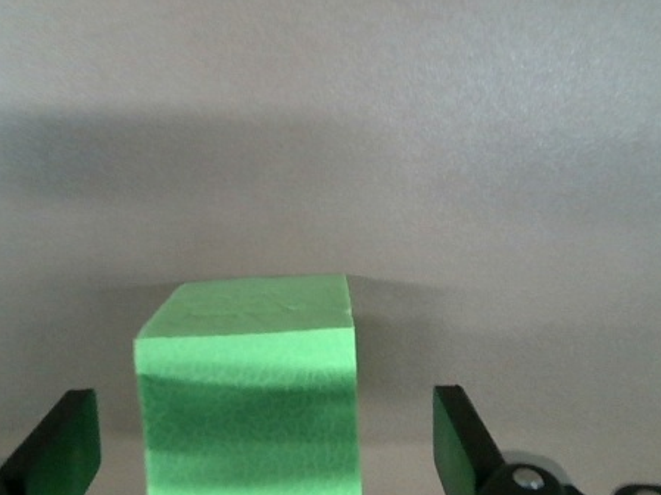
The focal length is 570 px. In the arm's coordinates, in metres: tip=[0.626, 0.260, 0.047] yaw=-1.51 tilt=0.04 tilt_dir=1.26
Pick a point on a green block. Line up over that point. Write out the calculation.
Green block: pixel (245, 361)
Where the gripper would land: (267, 395)
Error right in the image ≈ -0.004 m
Error up in the image ≈ 0.015 m
Image right, in the arm's axes = (cos(yaw), sin(yaw)) = (cos(-1.51), sin(-1.51)) = (0.061, -0.998)
Image up, in the arm's axes = (-sin(yaw), cos(yaw)) = (0.998, 0.061)
Move = error right × image right + error up × image up = -0.004 × (0.061, -0.998) + 0.015 × (0.998, 0.061) = (0.015, 0.005) m
Target = tip + move = (0.626, 0.260) + (0.015, 0.005) = (0.641, 0.265) m
Distance to move = √(0.015² + 0.005²) = 0.016 m
Lined up to begin with (within 0.02 m)? 0.016 < 0.02, so yes
